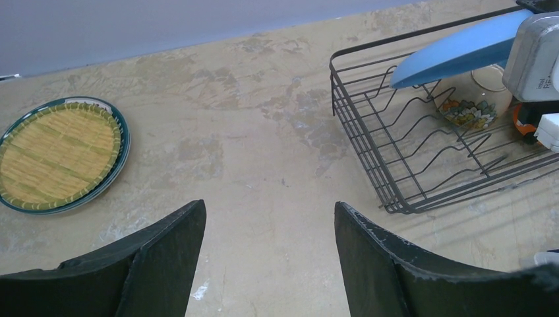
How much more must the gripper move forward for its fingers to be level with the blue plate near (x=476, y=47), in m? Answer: Approximately 0.17 metres.
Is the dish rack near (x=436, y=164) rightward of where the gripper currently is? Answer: yes
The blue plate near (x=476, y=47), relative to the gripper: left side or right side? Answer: Looks like right.
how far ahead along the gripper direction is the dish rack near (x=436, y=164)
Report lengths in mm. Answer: Still 221 millimetres.
